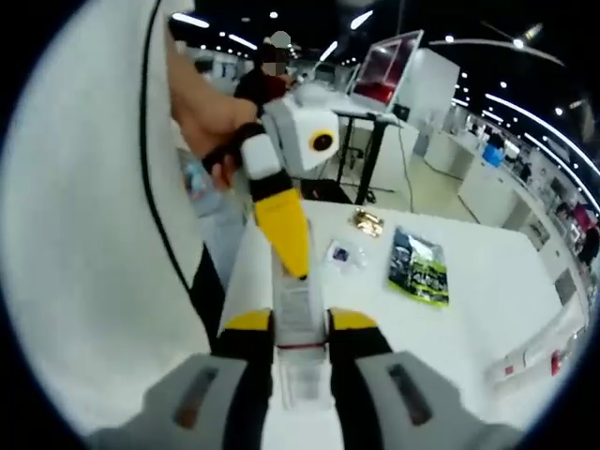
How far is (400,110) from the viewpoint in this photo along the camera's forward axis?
318.5 centimetres

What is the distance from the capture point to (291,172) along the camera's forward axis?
0.676 ft

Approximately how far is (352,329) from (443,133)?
3709 millimetres

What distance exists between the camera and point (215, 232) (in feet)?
1.857

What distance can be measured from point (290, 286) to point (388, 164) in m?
1.941

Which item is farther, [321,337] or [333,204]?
[333,204]

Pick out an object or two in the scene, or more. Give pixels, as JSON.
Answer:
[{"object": "clear plastic bottle", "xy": [298, 302]}]

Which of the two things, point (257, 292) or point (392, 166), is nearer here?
point (257, 292)

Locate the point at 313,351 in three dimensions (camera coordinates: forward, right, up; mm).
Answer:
(89, 7, -69)

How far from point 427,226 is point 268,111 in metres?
0.394

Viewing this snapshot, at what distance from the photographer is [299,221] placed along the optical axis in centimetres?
10.4

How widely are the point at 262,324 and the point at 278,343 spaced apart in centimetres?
1.7

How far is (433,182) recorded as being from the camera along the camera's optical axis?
2409 mm

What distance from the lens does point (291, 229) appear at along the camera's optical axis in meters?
0.103

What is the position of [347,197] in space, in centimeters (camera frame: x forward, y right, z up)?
(159.8, 38.7, 21.1)

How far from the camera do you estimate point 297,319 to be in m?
0.098

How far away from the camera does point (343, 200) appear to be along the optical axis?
1558 millimetres

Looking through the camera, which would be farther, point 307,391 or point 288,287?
point 307,391
